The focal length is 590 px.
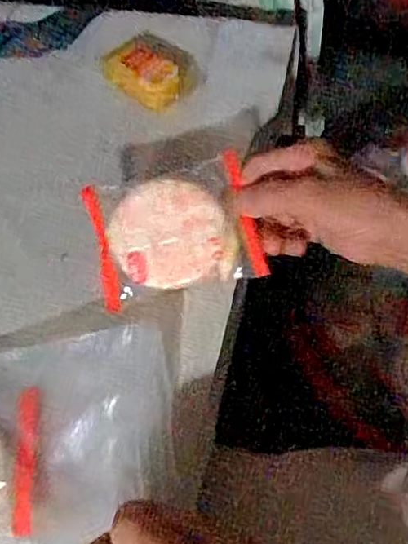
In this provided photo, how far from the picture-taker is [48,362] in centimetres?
37.7

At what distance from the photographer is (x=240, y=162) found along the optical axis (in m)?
0.404

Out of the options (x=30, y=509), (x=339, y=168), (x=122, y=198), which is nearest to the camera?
(x=30, y=509)

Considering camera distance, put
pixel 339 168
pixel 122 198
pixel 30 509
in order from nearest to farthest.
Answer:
1. pixel 30 509
2. pixel 339 168
3. pixel 122 198

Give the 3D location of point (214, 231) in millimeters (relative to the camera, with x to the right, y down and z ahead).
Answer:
(7, -27, 396)

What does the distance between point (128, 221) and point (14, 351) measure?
112 mm

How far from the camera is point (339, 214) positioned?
0.369 m

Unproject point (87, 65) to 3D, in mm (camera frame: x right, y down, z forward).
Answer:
(-106, -190, 566)

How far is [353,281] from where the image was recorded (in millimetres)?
432

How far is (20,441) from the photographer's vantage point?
352mm

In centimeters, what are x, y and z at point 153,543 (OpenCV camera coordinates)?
(-2.3, 12.3, 26.3)

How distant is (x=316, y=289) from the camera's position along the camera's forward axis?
438 mm

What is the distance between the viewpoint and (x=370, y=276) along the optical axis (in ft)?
1.409

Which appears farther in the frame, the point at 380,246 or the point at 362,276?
the point at 362,276

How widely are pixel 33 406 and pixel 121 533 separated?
11.5 cm

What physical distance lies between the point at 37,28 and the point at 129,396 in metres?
0.422

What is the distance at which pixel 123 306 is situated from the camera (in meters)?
0.404

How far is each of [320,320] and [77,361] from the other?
183 millimetres

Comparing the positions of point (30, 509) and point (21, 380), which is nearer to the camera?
point (30, 509)

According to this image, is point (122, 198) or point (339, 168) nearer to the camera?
point (339, 168)

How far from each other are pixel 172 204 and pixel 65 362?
12.4cm

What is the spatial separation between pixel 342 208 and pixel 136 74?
25.1cm

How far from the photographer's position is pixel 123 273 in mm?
403
